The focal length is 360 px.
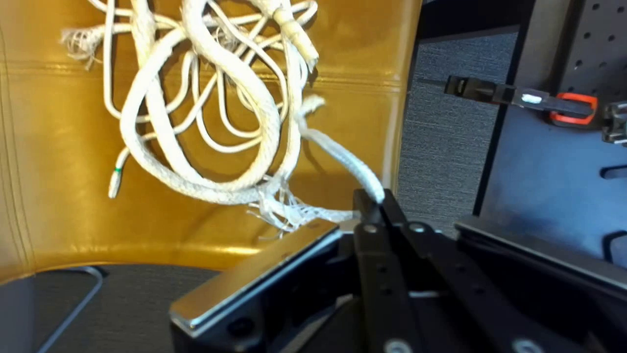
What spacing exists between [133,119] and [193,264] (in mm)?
176

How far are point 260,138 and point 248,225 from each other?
0.341 feet

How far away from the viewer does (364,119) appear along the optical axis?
39.4 cm

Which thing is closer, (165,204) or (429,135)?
(165,204)

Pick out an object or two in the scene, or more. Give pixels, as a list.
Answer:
- white cord (352,164)

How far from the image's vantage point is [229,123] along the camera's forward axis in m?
0.378

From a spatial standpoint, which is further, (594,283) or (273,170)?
(273,170)

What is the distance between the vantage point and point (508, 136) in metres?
0.397

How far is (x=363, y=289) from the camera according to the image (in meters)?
0.093

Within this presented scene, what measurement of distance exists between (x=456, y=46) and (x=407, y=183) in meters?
0.469

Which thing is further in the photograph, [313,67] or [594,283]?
[313,67]

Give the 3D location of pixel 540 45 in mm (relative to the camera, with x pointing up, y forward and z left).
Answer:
(134, 367, -232)

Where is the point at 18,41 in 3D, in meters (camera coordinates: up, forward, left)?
(0.126, 0.336, 0.275)

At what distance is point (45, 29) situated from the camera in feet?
1.116

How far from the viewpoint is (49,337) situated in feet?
3.204

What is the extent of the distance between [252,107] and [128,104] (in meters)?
0.119

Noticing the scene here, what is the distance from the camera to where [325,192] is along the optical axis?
0.414 m

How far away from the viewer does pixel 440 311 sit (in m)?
0.092
